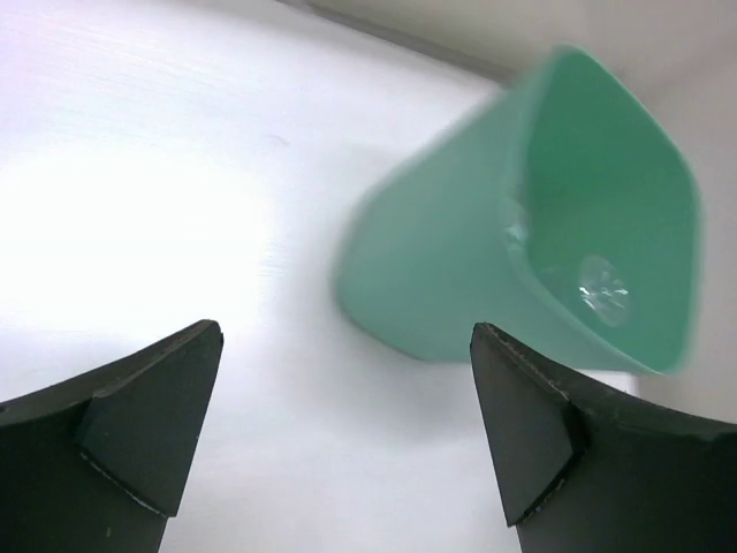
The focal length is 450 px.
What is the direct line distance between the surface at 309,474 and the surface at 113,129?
365 mm.
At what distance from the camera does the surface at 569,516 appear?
80 mm.
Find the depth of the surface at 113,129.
401 mm.
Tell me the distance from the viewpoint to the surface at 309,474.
431 mm.
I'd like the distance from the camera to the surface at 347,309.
477 mm.
